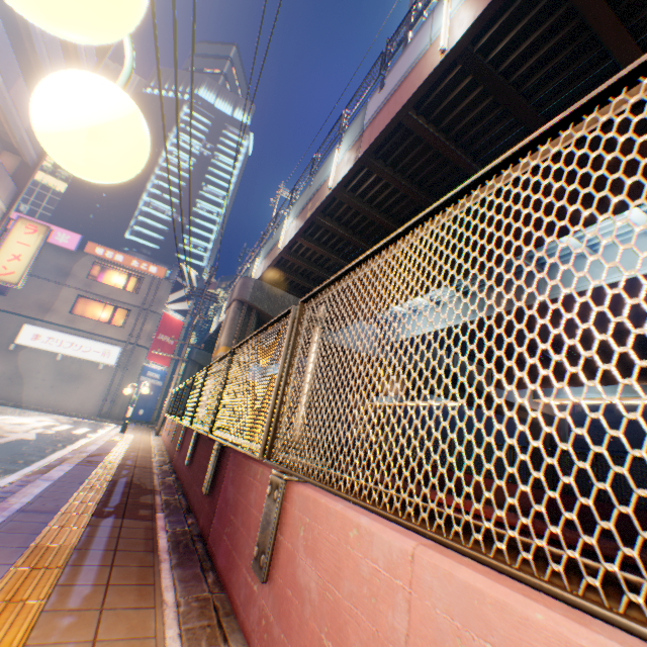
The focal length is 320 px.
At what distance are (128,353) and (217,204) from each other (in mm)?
44423

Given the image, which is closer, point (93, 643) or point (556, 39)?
point (93, 643)

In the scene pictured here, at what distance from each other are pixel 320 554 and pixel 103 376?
92.5ft

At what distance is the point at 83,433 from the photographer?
13664 mm

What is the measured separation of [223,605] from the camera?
2.38 meters

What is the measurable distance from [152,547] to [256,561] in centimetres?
189

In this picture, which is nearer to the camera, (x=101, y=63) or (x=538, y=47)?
(x=538, y=47)

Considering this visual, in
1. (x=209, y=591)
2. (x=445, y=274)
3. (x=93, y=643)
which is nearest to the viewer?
(x=93, y=643)

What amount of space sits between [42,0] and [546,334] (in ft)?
78.7

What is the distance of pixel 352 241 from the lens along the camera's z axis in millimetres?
13453

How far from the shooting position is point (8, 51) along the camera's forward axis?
40.5 feet

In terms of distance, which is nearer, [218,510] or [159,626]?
[159,626]

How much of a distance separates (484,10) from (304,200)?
29.5 feet

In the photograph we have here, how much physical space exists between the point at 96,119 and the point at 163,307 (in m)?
29.8

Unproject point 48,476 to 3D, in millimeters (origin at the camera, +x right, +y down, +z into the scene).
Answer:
(-4344, 2415, 5102)

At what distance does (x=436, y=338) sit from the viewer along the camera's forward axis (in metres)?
18.5

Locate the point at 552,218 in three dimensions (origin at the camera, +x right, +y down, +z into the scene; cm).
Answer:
(62, -28, 88)

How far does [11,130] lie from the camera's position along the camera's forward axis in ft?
46.3

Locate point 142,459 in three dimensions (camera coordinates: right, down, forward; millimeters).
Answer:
(-4737, 3550, 8445)

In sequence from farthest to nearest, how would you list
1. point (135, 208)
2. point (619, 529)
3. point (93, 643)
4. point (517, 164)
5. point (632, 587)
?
point (135, 208) → point (619, 529) → point (93, 643) → point (517, 164) → point (632, 587)

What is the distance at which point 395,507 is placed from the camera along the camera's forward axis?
1.07m

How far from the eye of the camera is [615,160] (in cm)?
680

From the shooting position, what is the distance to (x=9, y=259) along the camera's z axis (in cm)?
1518
